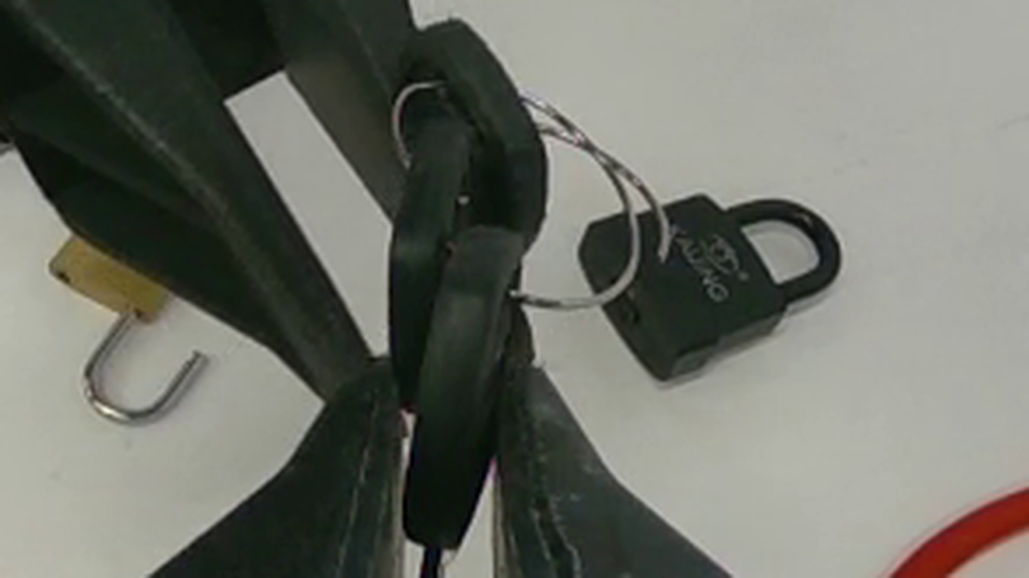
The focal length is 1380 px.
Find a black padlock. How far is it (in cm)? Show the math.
Position in the image: (708, 299)
Endpoints: (682, 202), (754, 339)
Apparent size = sqrt((754 - 682)^2 + (339 - 202)^2) = 155 px
Physical size: about 5.3 cm
Depth = focal length * physical size / apparent size = 1380 * 5.3 / 155 = 47.2 cm
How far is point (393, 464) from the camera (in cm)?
12.1
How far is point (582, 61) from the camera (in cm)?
53.1
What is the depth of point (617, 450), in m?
0.433
